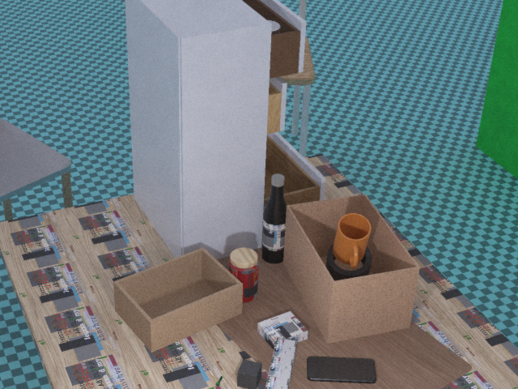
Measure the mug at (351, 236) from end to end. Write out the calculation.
Real size ≈ 11.5 cm
Edge pixels: (344, 263), (358, 214)
Apparent size = √((358 - 344)² + (263 - 214)²) = 51 px
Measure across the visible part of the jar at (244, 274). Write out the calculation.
Real size ≈ 12.6 cm
Edge pixels: (244, 248), (244, 302)
Apparent size = 302 - 248 = 54 px
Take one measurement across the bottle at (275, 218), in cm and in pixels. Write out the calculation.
Real size ≈ 5.2 cm
Edge pixels: (263, 218), (285, 219)
Apparent size = √((285 - 263)² + (219 - 218)²) = 22 px
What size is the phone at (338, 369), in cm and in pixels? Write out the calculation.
Real size ≈ 14.3 cm
Edge pixels: (307, 368), (375, 371)
Apparent size = √((375 - 307)² + (371 - 368)²) = 68 px
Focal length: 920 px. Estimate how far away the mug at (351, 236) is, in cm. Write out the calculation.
Distance = focal length · real size / apparent size = 920 · 11.5 / 51 = 207.5 cm
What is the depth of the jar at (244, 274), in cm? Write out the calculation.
Distance = focal length · real size / apparent size = 920 · 12.6 / 54 = 214.7 cm
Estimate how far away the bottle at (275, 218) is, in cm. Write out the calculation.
Distance = focal length · real size / apparent size = 920 · 5.2 / 22 = 217.5 cm
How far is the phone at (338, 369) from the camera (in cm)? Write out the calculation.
Distance = focal length · real size / apparent size = 920 · 14.3 / 68 = 193.5 cm
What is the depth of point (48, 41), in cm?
476.1
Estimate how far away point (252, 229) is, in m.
2.268
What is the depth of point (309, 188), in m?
2.328
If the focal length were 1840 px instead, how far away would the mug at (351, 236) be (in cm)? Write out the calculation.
Distance = focal length · real size / apparent size = 1840 · 11.5 / 51 = 414.9 cm
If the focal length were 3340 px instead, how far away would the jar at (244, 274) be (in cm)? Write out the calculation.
Distance = focal length · real size / apparent size = 3340 · 12.6 / 54 = 779.3 cm
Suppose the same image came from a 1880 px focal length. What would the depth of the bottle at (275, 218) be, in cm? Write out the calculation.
Distance = focal length · real size / apparent size = 1880 · 5.2 / 22 = 444.4 cm
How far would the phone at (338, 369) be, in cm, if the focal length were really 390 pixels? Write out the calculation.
Distance = focal length · real size / apparent size = 390 · 14.3 / 68 = 82.0 cm
